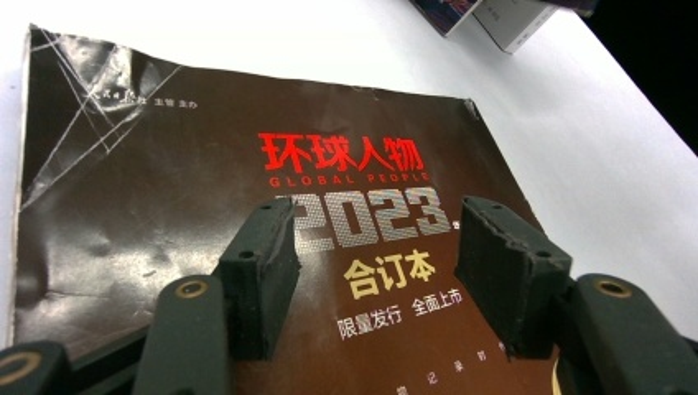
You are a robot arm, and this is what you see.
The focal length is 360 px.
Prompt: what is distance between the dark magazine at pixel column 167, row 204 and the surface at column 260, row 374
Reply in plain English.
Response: Straight-line distance, the dark magazine at pixel column 167, row 204 to the surface at column 260, row 374: 57 millimetres.

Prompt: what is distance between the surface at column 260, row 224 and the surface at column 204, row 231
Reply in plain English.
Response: Straight-line distance, the surface at column 260, row 224 to the surface at column 204, row 231: 37 millimetres.

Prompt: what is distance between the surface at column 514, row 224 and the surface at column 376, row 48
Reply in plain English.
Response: Straight-line distance, the surface at column 514, row 224 to the surface at column 376, row 48: 167 millimetres.

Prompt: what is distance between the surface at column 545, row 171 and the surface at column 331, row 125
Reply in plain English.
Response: Straight-line distance, the surface at column 545, row 171 to the surface at column 331, row 125: 158 millimetres.

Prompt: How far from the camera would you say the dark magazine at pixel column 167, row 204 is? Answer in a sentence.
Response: Relative to the camera, the dark magazine at pixel column 167, row 204 sits at a depth of 108 millimetres.

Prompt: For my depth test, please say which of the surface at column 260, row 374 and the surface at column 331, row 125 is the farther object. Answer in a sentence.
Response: Seen from the camera, of the surface at column 260, row 374 and the surface at column 331, row 125 the further one is the surface at column 331, row 125.

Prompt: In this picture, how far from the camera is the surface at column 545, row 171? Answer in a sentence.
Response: The estimated depth of the surface at column 545, row 171 from the camera is 234 millimetres.

